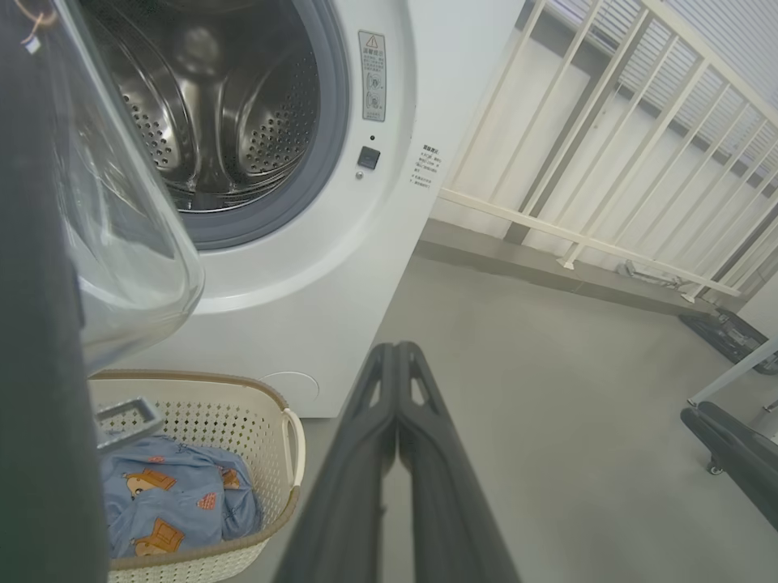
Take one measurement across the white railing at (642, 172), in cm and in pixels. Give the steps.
True size ≈ 88.8 cm
Opposite edges: (594, 262), (711, 49)
Size in the image = √((711 − 594)² + (262 − 49)²) = 243 px
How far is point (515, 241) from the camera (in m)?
1.739
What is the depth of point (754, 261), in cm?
210.6
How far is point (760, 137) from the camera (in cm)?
161.4
